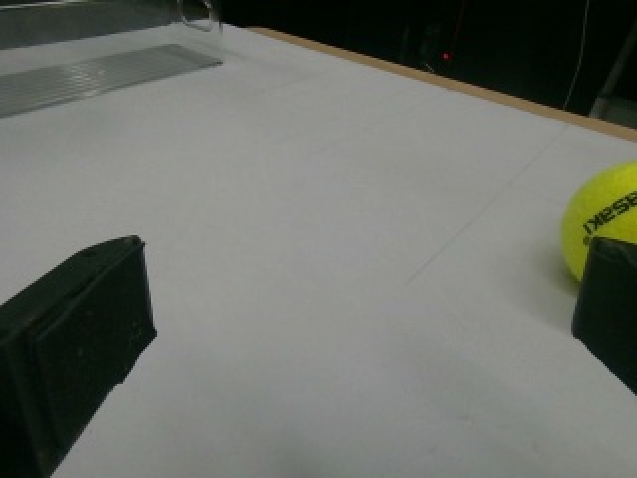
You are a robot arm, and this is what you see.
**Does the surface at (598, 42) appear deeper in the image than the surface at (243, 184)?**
Yes.

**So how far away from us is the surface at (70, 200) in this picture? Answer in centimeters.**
25 centimetres.

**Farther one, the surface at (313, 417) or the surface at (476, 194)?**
The surface at (476, 194).

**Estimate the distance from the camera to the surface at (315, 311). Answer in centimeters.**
19 centimetres.

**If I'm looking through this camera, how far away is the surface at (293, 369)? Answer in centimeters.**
16 centimetres.

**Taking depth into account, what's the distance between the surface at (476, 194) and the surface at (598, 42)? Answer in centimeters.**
138 centimetres.

